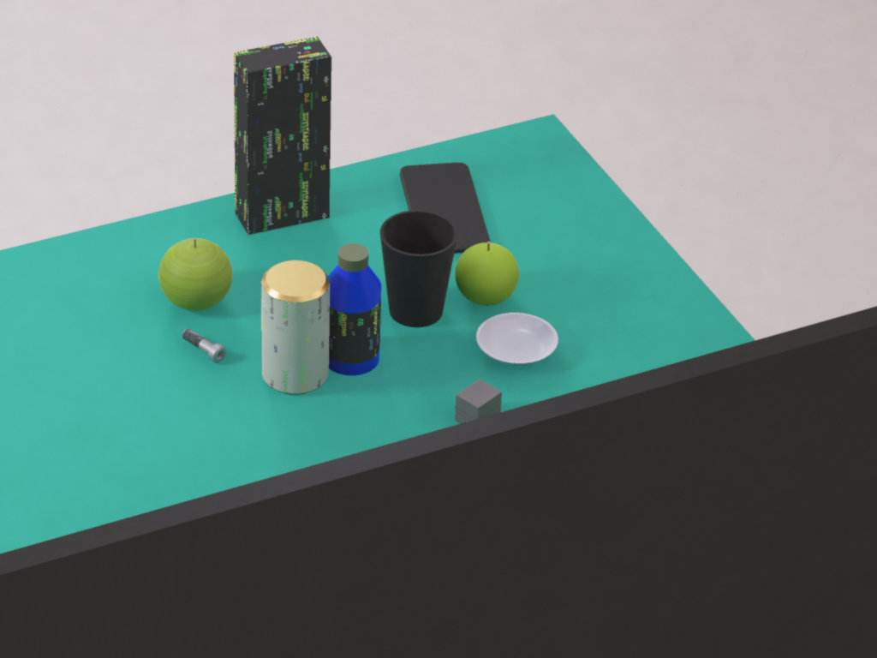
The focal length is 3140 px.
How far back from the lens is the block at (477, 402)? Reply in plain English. It's roughly 3.06 meters from the lens.
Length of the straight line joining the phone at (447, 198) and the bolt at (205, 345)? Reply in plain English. Roughly 0.36 meters in a straight line.
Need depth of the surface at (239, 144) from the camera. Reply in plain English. About 3.27 meters from the camera.
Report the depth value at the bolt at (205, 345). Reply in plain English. 3.14 meters, roughly.
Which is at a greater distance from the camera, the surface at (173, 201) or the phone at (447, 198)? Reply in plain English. The surface at (173, 201), it's more distant.
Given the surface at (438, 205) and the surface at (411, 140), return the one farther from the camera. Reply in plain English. The farther one is the surface at (411, 140).
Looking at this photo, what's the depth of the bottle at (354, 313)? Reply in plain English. The depth is 3.08 meters.
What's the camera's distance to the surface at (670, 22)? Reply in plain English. It's roughly 5.24 meters from the lens.
